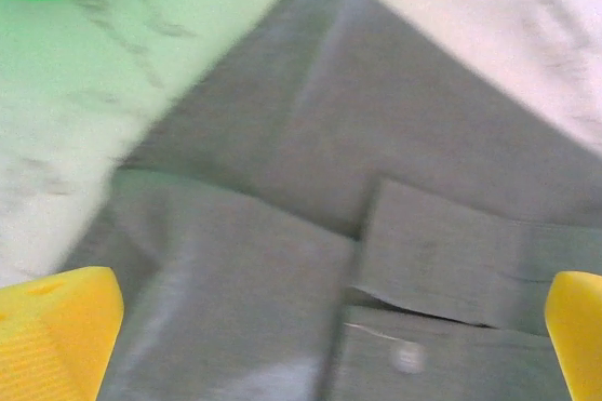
gap fingertips the pale button: 107 millimetres
jaw tips to the cuff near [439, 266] forward along the gripper's axis: 72 millimetres
sideways offset of the cuff from fingertips: 46 millimetres right
